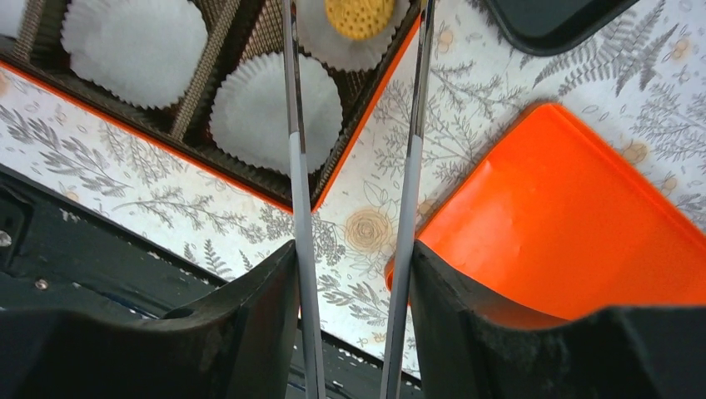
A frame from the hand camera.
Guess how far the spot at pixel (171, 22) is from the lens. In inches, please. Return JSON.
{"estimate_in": 9.8}
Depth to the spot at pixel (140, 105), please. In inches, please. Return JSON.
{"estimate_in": 10.1}
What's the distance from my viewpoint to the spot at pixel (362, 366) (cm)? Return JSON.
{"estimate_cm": 35.3}
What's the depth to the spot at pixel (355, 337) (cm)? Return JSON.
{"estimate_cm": 34.4}
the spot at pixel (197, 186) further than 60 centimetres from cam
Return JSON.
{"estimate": false}
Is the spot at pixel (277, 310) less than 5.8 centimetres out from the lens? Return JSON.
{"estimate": false}
